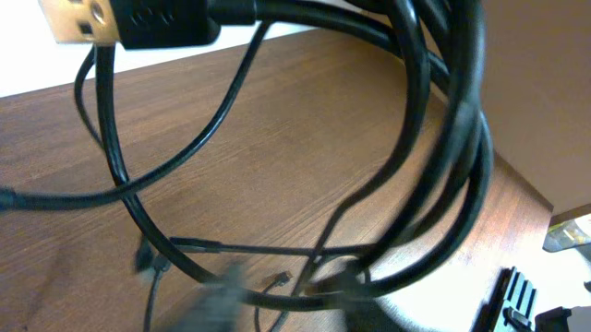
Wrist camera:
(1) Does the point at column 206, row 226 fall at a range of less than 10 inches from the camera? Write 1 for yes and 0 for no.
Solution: 0
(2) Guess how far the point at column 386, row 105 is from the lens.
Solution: Depth: 31.2 inches.
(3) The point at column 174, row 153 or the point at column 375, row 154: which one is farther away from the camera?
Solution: The point at column 375, row 154 is further.
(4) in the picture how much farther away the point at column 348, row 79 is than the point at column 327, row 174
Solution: 8.3 inches behind.
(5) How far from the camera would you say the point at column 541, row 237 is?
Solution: I'd estimate 28.6 inches.
